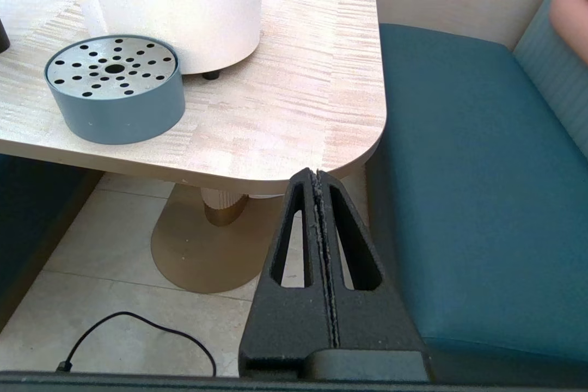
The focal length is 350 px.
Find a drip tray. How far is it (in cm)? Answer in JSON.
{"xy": [115, 90], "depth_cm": 30.6}
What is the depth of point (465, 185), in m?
0.769
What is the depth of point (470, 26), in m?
1.306
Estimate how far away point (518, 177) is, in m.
0.800
